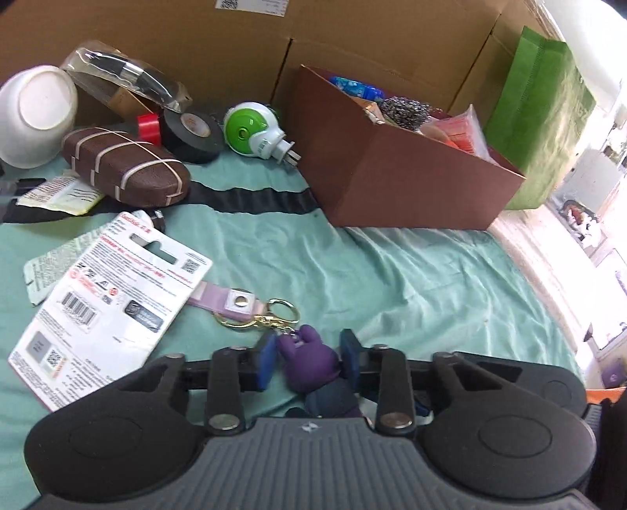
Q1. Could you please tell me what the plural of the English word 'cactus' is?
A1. Cacti or cactuses.

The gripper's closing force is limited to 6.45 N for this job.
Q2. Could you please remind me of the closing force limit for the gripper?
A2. 6.45 N

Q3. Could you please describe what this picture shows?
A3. A dark gripper reaches over a green cloth toward a small figure on a keyring, with a printed card, a brown item with white stripes, an open box of assorted things and other clutter around it.

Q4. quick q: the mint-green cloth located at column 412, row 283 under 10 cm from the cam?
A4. nope

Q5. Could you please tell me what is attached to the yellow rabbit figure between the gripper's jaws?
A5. The rabbit is purple; a keyring and strap.

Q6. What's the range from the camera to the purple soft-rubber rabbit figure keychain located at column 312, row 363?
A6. Its depth is about 13.6 cm.

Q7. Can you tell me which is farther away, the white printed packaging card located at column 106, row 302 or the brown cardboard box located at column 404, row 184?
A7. Probably the brown cardboard box.

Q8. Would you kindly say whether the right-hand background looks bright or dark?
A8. Bright, rather washed out.

